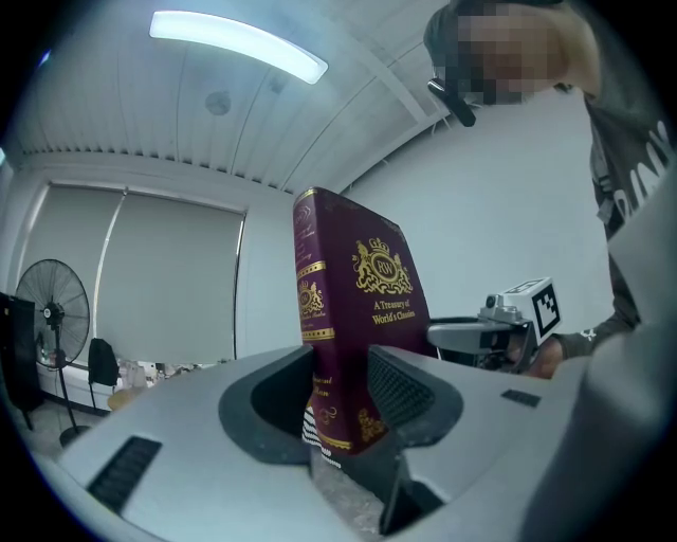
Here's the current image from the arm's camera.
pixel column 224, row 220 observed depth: 60 inches
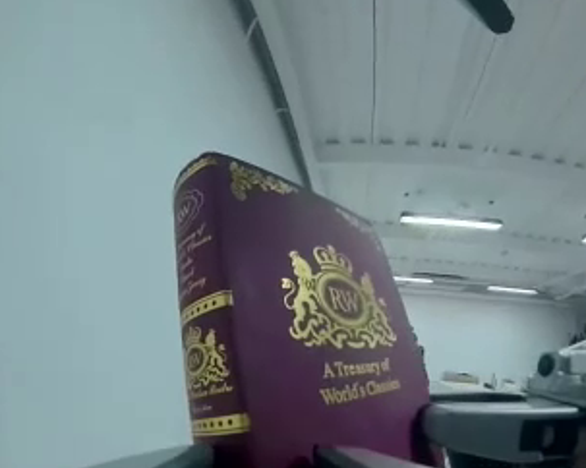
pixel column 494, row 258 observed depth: 152 inches
